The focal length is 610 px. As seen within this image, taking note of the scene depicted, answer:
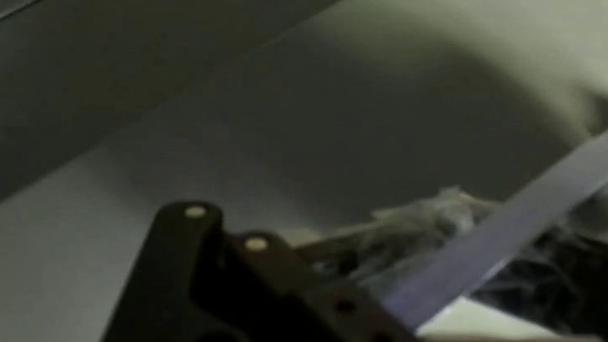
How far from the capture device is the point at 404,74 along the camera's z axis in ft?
0.70

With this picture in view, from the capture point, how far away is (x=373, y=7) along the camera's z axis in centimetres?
22.5

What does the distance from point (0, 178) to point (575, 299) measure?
0.605 feet

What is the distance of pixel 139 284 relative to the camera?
0.10 meters

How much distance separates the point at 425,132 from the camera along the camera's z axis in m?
0.20

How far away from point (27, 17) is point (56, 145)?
0.06m

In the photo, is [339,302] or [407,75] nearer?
[339,302]

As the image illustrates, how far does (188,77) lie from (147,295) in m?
0.14

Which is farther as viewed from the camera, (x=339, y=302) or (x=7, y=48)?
(x=7, y=48)

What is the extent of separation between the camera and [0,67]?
0.23 meters

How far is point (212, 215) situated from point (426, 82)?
11.1 centimetres

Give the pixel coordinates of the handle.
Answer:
(526, 214)

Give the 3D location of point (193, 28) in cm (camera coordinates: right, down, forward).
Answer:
(-4.3, -5.5, 23.5)

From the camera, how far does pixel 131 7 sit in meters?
0.24

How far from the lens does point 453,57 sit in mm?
214

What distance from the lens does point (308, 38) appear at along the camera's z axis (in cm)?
22.1

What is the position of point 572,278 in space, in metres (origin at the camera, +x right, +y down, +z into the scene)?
(0.058, 0.023, 0.133)

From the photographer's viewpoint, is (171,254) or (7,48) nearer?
(171,254)
